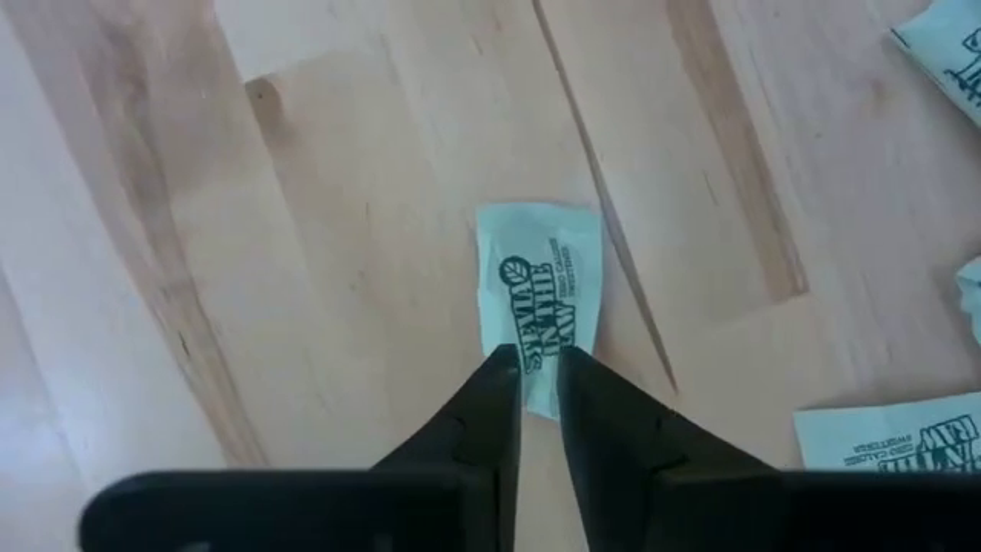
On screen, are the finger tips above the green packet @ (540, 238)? no
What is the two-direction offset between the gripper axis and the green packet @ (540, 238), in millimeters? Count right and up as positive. 2, 20
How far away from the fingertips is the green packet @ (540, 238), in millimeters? 40
